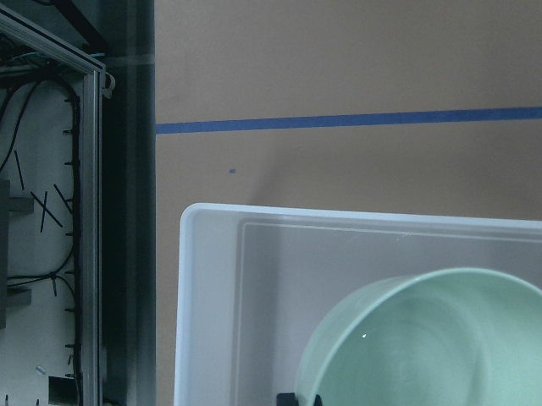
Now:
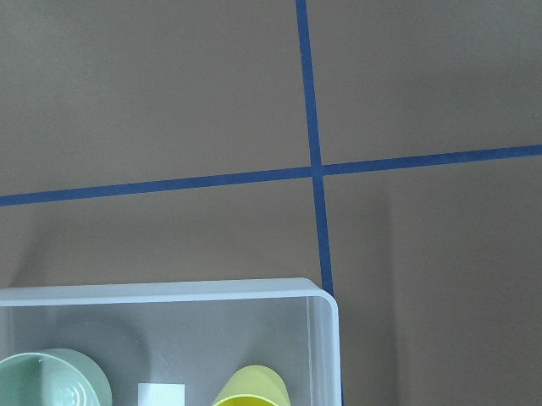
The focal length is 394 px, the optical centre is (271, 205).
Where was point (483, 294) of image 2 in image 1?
out of view
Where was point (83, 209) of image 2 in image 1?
[330, 137]
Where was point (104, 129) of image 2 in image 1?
[361, 52]
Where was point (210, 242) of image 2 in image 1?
[476, 183]
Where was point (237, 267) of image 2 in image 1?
[507, 215]
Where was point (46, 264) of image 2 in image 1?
[284, 193]
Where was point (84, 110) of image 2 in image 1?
[340, 31]
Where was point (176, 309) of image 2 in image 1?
[429, 256]
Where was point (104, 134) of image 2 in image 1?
[361, 57]
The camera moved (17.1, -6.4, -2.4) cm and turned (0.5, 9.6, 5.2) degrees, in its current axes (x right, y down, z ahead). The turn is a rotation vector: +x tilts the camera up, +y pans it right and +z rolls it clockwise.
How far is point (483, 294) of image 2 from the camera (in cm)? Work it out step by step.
In image 1: out of view, so can't triangulate
Estimated depth ~ 36.5 cm
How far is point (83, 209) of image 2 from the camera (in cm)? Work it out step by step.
In image 1: (330, 137)
Lens distortion: small
Corrected for the turn = (330, 137) rotated by (-0.5, -9.6, -5.2) degrees = (257, 139)
Shift in x = 257 - 83 = 174 px
Pixels from centre = 257 - 271 = -14 px
Depth = (focal length * move right - pixels from centre * move ahead) / shift = (394 * 17.1 - (-14) * (-2.4)) / 174 = (6737.4 - 33.6) / 174 = 6703.8 / 174 = 38.5 cm
